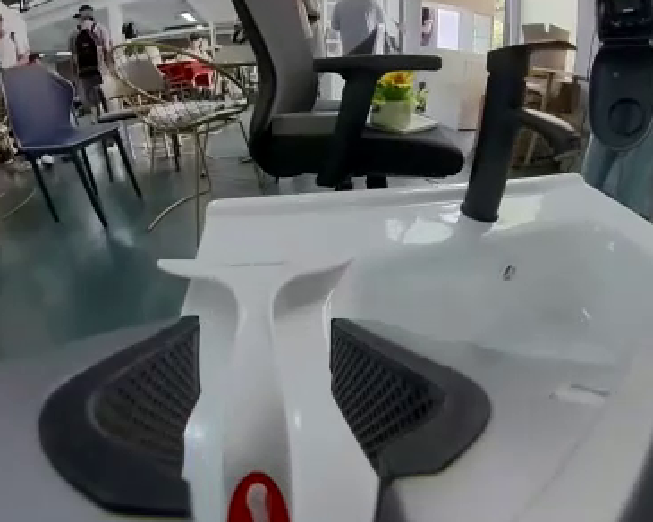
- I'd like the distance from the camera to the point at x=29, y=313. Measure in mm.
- It's 600 millimetres away.
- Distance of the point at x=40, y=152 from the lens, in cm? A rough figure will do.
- It's roughly 68 centimetres from the lens.
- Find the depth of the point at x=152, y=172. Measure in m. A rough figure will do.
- 1.50 metres or so.
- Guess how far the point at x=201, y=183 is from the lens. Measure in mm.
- Maybe 1405 millimetres.
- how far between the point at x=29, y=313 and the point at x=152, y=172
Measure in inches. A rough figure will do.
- Roughly 48 inches.
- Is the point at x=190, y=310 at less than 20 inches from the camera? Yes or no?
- Yes.
